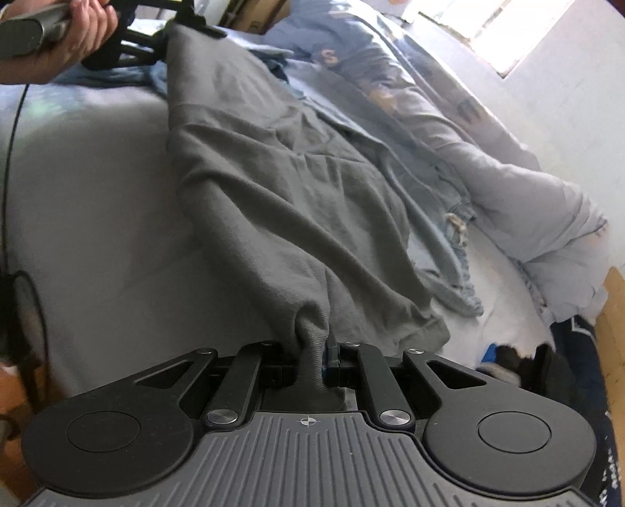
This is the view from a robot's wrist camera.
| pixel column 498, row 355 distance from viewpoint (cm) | 30.8 |
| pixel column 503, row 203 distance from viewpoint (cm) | 64.4 |
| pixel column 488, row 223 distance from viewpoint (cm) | 70.9 |
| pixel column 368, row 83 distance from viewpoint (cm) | 66.7 |
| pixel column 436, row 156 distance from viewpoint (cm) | 64.1 |
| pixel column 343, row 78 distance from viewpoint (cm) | 67.6 |
